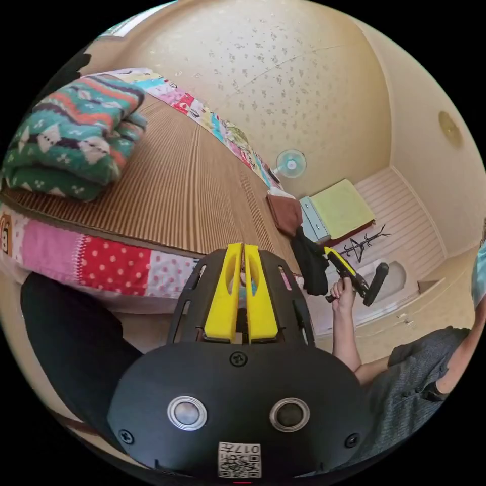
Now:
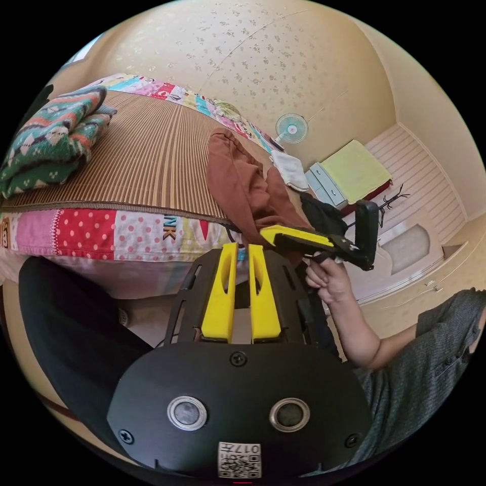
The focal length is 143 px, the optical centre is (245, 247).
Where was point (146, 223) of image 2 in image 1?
[178, 265]
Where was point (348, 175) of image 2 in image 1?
[333, 212]
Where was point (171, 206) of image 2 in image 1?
[199, 250]
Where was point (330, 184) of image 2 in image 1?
[316, 218]
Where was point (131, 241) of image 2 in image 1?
[164, 281]
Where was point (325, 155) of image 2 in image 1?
[315, 190]
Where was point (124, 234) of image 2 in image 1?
[158, 275]
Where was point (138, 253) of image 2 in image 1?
[168, 291]
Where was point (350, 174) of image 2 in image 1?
[335, 211]
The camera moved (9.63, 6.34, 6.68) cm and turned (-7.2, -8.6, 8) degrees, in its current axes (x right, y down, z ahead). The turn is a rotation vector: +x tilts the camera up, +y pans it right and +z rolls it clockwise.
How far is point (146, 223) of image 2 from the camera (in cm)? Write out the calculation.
In image 1: (178, 265)
Lens distortion: too large to triangulate
Depth by eye ≈ 23.2 cm
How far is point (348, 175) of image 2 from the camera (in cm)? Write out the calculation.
In image 1: (333, 212)
Lens distortion: too large to triangulate
Depth by eye ≈ 198.2 cm
